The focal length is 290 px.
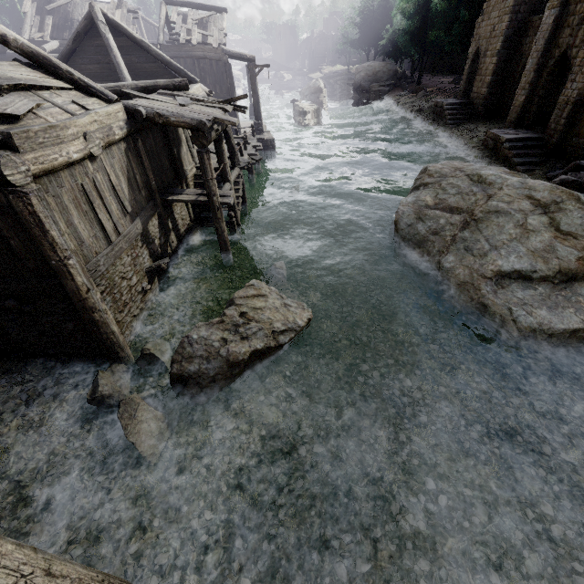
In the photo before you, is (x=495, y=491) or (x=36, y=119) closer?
(x=495, y=491)

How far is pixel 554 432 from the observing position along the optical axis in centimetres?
663

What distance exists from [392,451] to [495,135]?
22.4 m

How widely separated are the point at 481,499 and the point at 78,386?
9.59m

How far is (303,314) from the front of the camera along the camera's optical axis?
8188mm

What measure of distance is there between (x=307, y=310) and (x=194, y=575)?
19.3 ft

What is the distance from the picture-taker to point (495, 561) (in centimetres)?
504

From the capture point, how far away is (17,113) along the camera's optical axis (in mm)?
5797

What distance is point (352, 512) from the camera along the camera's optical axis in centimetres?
567

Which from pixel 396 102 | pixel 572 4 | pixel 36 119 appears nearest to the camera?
pixel 36 119

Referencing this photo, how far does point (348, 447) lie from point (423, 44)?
49190 millimetres

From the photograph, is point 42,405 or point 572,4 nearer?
point 42,405

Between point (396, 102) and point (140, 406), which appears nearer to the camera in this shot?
point (140, 406)

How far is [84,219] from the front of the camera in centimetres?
713

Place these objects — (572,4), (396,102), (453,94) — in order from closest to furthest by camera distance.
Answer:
(572,4)
(453,94)
(396,102)

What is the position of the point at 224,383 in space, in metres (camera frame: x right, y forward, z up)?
(-1.65, 7.18, -2.25)

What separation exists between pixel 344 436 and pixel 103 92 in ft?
37.4

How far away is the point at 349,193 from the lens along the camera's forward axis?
59.3 feet

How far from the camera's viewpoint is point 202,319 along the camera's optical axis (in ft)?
31.8

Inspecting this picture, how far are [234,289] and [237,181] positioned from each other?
6.14 m

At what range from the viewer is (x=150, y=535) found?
5.39 meters

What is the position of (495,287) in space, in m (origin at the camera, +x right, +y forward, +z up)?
(6.11, 8.79, 0.12)

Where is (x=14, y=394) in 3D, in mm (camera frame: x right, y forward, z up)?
(-6891, 7242, -2546)
